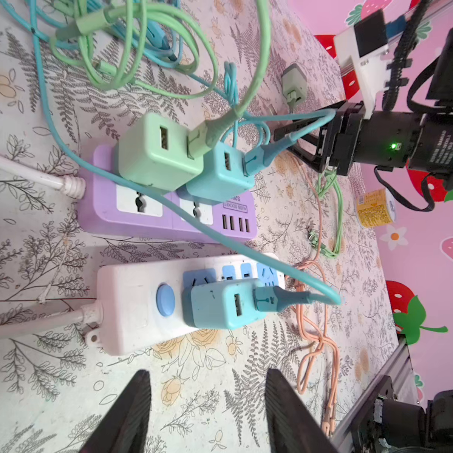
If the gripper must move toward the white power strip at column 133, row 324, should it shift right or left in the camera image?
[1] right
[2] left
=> [2]
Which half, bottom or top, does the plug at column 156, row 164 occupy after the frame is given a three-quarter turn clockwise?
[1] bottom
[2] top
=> [1]
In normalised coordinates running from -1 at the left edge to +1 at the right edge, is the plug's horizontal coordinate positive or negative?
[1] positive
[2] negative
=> [2]
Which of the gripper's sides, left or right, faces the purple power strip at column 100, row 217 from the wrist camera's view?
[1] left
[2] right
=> [1]
